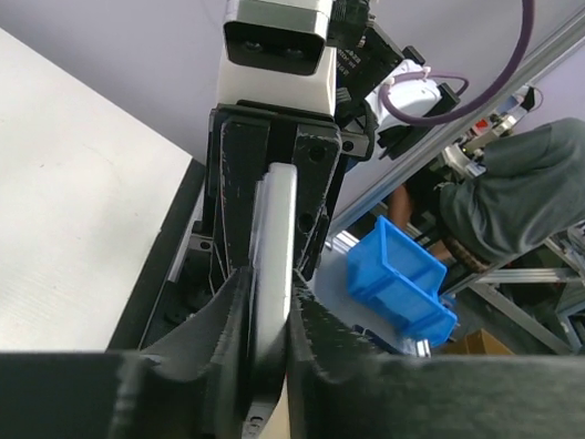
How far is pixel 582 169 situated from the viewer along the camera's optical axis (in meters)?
1.69

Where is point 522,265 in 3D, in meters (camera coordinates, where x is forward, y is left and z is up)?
(2.995, -1.552, -0.312)

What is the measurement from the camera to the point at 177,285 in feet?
1.95

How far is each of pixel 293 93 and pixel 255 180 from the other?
0.158 ft

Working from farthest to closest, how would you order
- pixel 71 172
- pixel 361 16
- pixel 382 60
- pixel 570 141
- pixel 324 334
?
pixel 570 141, pixel 71 172, pixel 382 60, pixel 361 16, pixel 324 334

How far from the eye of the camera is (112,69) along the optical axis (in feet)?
2.49

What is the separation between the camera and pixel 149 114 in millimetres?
813

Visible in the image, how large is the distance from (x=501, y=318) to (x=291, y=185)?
154.03 inches

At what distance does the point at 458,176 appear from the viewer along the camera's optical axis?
2.10m

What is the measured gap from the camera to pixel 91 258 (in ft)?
1.76

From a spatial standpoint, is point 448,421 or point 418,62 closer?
point 448,421

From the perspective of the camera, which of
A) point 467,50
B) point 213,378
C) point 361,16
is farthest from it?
point 467,50

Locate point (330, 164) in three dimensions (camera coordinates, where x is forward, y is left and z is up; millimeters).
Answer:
(206, -18, 26)

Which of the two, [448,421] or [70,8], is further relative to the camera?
[70,8]

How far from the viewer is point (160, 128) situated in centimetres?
82.9

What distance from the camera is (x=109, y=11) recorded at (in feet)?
2.29

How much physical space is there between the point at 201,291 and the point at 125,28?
460mm

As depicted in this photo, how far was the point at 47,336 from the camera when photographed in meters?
0.45

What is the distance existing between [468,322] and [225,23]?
129.06 inches

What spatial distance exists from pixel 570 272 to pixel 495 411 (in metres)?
3.33

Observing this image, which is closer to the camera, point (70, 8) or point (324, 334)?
point (324, 334)

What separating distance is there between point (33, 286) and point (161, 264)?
0.573 ft

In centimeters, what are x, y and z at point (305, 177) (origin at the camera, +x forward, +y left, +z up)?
(20.6, -0.6, 2.0)
